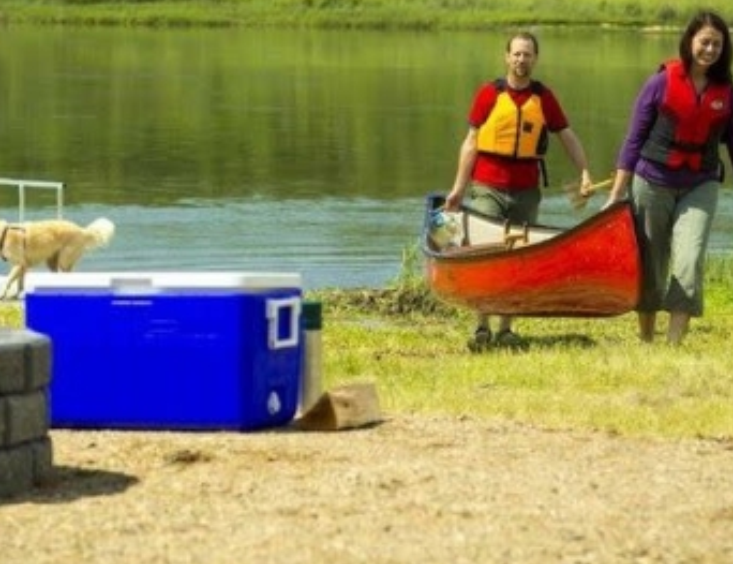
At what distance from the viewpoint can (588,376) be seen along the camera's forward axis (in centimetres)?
1037

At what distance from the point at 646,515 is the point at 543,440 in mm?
1380

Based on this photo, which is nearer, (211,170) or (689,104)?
(689,104)

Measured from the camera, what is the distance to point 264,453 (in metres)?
8.03

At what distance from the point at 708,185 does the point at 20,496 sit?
17.5 feet

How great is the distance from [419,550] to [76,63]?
62.0m

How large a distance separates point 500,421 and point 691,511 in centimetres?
191

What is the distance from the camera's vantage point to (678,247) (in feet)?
39.3

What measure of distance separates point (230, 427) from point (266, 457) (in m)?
0.69

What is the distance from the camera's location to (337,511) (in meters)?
6.96

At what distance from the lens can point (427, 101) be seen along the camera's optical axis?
170ft

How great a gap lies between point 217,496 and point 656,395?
273 centimetres

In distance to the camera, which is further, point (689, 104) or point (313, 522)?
point (689, 104)

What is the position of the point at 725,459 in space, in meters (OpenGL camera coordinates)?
(0.95, -0.47, -7.87)

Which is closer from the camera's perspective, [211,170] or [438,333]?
[438,333]

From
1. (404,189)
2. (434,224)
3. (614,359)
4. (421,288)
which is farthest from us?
(404,189)

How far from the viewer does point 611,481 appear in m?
7.41

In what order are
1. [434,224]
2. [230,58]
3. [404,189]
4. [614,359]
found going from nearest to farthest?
1. [614,359]
2. [434,224]
3. [404,189]
4. [230,58]

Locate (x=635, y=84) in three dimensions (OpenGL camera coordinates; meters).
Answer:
(5.27, 3.87, -58.15)

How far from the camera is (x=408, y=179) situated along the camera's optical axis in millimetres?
33460

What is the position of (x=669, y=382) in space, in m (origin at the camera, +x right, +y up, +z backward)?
(1.01, -0.34, -9.97)

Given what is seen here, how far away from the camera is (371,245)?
24.6 meters

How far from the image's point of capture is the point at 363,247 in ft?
80.0
